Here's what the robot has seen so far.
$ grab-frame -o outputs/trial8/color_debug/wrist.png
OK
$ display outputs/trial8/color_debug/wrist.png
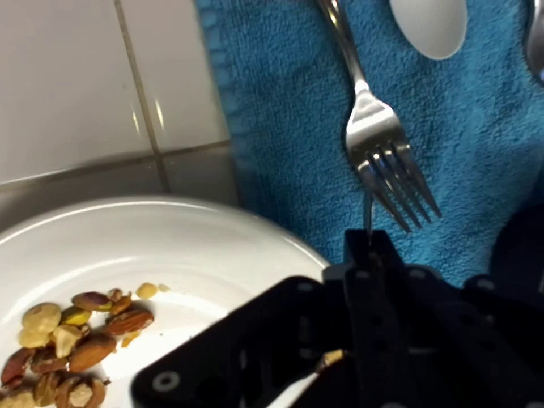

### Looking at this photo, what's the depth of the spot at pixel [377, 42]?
Approximately 191 mm

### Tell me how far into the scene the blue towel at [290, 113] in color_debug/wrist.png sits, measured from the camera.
Approximately 188 mm

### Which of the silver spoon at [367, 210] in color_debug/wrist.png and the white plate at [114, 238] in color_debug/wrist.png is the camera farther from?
The silver spoon

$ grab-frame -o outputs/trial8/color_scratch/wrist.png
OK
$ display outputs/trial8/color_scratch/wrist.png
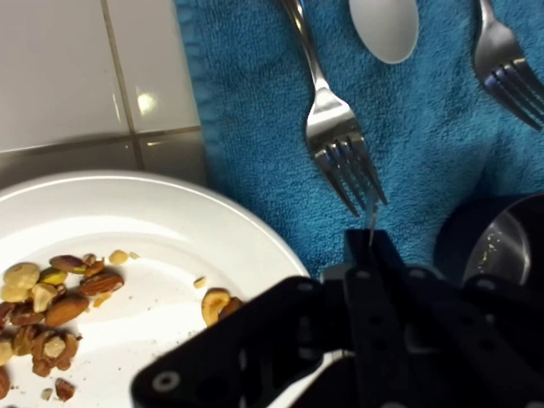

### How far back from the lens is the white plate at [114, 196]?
Approximately 193 mm

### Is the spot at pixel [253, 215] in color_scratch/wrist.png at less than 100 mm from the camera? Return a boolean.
False

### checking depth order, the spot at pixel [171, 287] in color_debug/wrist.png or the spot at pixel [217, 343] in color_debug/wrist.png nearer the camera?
The spot at pixel [217, 343] in color_debug/wrist.png

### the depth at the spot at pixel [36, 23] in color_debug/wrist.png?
Approximately 176 mm

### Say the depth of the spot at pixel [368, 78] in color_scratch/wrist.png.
Approximately 218 mm

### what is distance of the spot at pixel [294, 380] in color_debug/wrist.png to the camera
Approximately 116 mm

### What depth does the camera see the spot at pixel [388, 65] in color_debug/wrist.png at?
Approximately 194 mm

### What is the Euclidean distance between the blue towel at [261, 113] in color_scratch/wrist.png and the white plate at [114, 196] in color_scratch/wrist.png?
Approximately 80 mm

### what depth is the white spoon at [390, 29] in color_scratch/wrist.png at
Approximately 208 mm

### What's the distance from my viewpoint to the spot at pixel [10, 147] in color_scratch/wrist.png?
Approximately 203 mm

